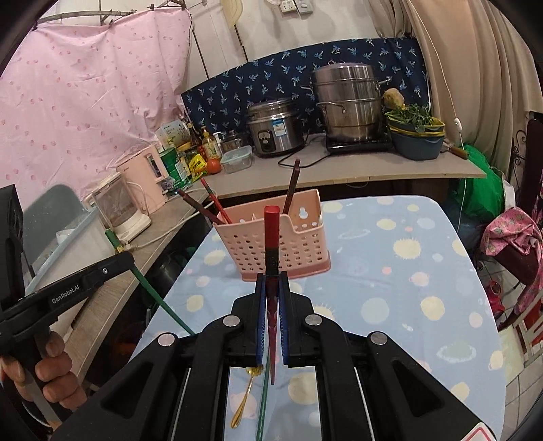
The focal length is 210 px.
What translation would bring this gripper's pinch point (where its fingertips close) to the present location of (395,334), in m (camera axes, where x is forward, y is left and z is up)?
(0.116, -0.182, -0.124)

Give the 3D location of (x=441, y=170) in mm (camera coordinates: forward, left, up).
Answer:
(523, -570, 193)

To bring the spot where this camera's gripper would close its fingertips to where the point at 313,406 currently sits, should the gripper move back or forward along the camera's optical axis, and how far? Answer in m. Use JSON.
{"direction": "forward", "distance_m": 0.072}

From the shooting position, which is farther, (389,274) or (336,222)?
(336,222)

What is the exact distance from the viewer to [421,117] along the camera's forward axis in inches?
19.97

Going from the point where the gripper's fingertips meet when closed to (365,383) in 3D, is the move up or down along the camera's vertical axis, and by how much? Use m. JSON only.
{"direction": "down", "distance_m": 0.018}

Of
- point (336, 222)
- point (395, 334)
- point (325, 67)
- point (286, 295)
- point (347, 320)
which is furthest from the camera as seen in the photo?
point (325, 67)

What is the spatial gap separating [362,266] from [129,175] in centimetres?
81.6

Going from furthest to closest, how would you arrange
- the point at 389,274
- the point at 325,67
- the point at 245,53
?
the point at 245,53 → the point at 325,67 → the point at 389,274

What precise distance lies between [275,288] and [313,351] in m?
0.05

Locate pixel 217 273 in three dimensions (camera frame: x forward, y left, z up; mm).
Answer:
(477, 130, -108)

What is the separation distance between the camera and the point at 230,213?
405 mm

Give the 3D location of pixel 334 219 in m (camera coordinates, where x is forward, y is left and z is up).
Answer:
(0.520, -0.156, 0.021)

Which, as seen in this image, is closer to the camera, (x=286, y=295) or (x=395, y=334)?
(x=286, y=295)

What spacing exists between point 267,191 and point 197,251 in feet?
0.99

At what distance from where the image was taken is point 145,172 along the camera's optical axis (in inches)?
27.32

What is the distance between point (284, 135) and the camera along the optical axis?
0.88 meters

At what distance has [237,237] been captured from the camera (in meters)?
0.37

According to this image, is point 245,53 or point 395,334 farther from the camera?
point 245,53

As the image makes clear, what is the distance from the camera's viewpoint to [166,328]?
37.2 cm

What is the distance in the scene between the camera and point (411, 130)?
54.1 cm

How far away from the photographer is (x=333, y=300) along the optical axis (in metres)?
0.34

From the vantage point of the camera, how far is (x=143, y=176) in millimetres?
691

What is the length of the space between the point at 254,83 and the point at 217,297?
111.3cm

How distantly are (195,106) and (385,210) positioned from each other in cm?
126.2

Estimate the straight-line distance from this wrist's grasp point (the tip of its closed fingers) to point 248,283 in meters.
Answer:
0.31

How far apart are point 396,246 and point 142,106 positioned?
1273mm
